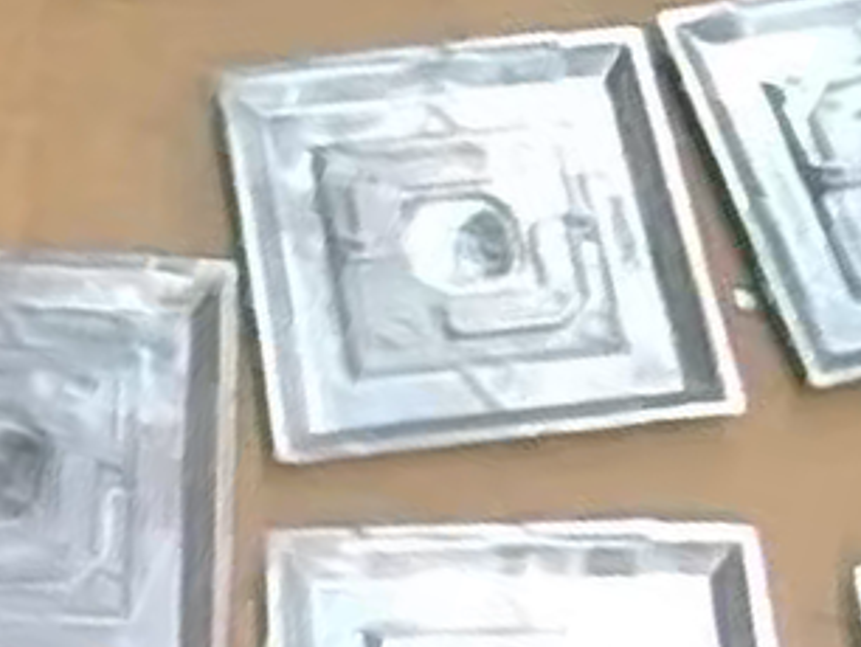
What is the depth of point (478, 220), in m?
0.429
